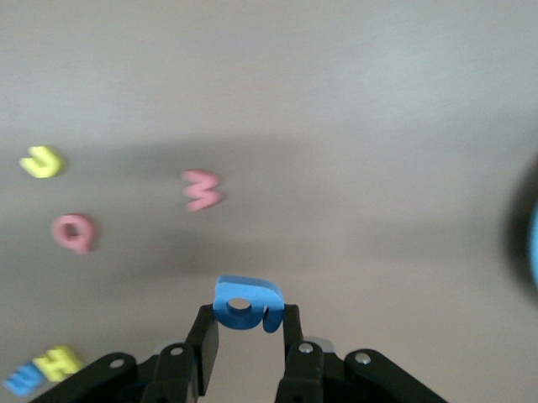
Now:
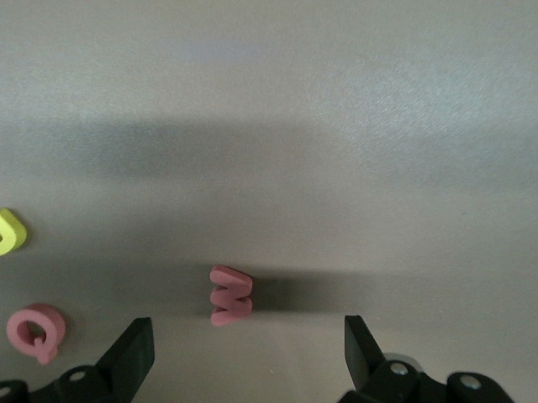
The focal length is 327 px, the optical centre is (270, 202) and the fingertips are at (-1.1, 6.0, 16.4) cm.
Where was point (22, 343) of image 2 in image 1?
[63, 238]
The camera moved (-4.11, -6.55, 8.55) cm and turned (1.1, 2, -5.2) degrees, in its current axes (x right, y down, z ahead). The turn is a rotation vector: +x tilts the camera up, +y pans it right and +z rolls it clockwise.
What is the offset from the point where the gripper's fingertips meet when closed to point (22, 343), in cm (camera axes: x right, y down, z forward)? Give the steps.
Same point in image 1: (63, 238)
Lens distortion: small
With the camera's turn undone = (63, 238) rotated by (-1.1, -2, 5.2) degrees = (43, 225)
Parallax in y = 225 - 343 = -118 px
Pixels from centre = 225 - 202 = 23 px
Depth = (focal length · move down - pixels from centre · move ahead) / parallax = (327 · (-6.55) - 23 · 8.55) / (-118) = (-2141.85 - 196.65) / (-118) = -2338.5 / (-118) = 19.8 cm
Right of the camera ≈ -15.3 cm
Down from the camera ≈ 8.7 cm
From the fingertips = (right, down, depth) - fingertips = (-15.3, 8.7, 19.8) - (-1.1, 6.0, 16.4) = (-14.2, 2.7, 3.4) cm
Between the fingers? no
